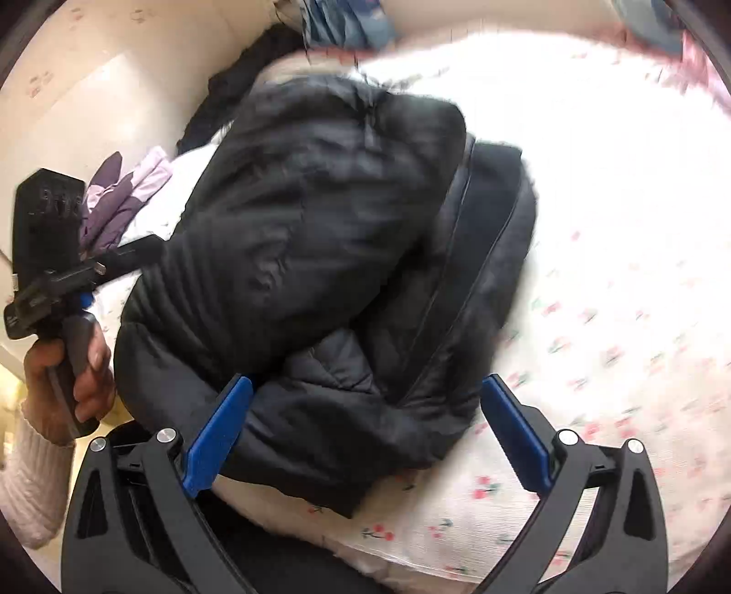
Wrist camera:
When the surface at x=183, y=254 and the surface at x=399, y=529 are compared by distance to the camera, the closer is the surface at x=399, y=529.
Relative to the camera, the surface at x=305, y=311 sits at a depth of 14.1 centimeters.
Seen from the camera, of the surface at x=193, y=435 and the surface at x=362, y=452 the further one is the surface at x=362, y=452.
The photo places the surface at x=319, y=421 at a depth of 12.8 centimeters.
